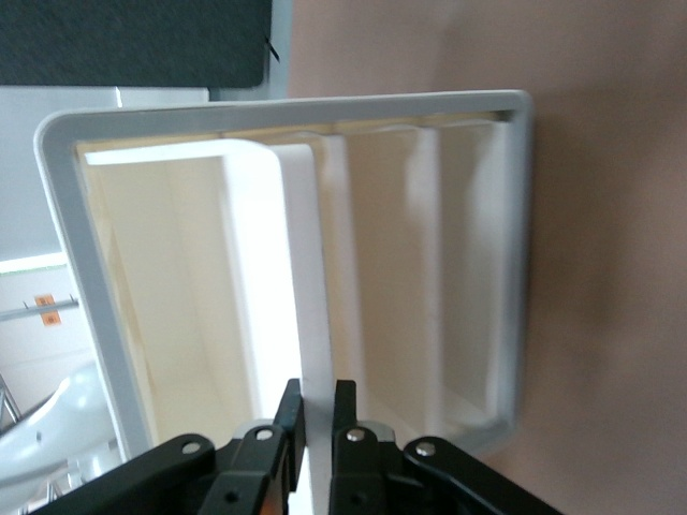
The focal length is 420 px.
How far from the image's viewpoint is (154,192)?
0.269 meters

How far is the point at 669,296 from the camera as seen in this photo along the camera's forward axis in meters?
0.241

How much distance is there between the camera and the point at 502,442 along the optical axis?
0.360 metres

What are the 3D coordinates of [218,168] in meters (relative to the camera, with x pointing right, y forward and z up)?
(-0.076, 0.245, 0.055)

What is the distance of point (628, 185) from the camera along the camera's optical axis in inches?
9.83

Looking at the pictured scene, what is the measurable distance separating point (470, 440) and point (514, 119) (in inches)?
10.21

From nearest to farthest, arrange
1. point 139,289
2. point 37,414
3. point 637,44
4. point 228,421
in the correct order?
point 637,44 → point 139,289 → point 228,421 → point 37,414

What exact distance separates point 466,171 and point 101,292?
0.807 ft

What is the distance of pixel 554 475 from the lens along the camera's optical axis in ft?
1.108

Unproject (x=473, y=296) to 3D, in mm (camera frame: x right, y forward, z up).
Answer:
(105, 342, -28)

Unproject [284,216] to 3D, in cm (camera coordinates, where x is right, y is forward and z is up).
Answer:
(-2.0, 13.2, 1.5)

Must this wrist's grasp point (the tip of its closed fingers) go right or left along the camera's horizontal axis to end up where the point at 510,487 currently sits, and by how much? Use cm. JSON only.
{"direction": "right", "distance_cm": 4.8}

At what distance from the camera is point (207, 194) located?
10.28 inches

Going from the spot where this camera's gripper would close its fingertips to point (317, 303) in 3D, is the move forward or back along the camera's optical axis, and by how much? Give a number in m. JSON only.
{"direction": "back", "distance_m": 0.024}

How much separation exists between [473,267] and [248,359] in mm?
188

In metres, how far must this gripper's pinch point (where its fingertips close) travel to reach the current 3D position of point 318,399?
0.023

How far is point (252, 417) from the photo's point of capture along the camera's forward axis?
0.302 metres

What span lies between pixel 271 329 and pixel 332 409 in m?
0.081

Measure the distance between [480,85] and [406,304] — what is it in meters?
0.186

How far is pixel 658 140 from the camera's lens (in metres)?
0.231

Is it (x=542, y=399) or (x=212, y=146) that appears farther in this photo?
(x=542, y=399)

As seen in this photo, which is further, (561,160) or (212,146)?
(561,160)

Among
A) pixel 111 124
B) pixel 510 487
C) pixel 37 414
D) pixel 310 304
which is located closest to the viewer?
pixel 510 487

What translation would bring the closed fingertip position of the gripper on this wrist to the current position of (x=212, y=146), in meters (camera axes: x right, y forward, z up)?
(-0.047, 0.013, 0.112)

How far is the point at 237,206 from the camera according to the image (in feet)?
0.748

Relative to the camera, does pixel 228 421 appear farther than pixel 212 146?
Yes

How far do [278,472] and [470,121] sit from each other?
0.256m
